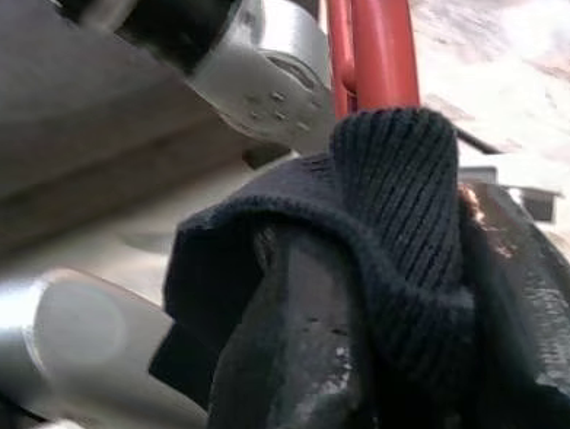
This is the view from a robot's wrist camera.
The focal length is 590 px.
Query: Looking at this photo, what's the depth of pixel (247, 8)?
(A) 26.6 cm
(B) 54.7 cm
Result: (A) 26.6 cm
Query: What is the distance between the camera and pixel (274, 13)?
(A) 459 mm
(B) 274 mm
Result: (B) 274 mm
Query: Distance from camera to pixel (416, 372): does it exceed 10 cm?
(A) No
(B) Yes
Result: (A) No
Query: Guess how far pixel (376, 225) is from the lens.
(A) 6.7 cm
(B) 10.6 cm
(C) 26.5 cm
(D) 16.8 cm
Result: (A) 6.7 cm
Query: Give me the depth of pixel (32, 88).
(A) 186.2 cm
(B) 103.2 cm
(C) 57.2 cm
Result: (B) 103.2 cm
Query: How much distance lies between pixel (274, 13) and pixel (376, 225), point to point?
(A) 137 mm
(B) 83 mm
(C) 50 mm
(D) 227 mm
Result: (D) 227 mm
